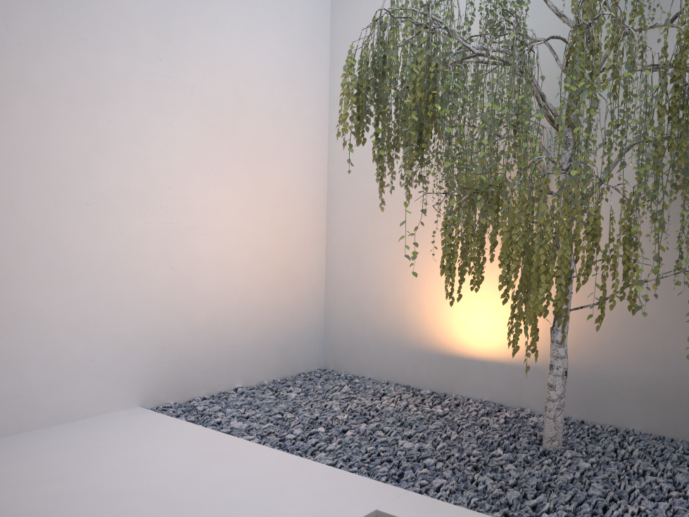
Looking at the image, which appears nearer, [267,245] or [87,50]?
[87,50]

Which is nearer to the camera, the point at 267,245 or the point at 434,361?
the point at 434,361

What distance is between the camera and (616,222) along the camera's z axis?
3287mm

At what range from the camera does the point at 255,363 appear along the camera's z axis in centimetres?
461

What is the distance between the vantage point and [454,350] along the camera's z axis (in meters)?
4.14

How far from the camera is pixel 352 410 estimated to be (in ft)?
12.7

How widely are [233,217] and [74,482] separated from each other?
2.02 meters

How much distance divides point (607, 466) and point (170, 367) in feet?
9.20

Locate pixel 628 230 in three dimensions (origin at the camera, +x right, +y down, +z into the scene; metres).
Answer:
(1.03, -0.11, 2.03)

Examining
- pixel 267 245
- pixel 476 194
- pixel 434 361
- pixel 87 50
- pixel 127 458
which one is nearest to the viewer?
pixel 476 194

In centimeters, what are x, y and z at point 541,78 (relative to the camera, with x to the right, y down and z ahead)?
(85, -81, 259)

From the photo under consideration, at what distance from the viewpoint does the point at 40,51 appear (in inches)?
143

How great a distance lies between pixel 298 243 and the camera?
15.9 feet

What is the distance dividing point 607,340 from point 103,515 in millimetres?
2628

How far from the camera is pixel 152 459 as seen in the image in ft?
10.2

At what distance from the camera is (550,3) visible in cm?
300

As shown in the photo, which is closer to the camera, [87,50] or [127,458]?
[127,458]

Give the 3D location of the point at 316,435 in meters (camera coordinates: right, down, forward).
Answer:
(-0.14, 0.99, 3.42)

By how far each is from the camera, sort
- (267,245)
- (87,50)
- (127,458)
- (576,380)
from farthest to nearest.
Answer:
(267,245) > (87,50) > (576,380) > (127,458)

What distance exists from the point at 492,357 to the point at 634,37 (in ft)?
7.68

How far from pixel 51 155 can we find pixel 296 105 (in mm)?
1687

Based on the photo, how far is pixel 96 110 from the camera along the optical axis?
12.5 ft

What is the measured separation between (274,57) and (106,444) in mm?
2760
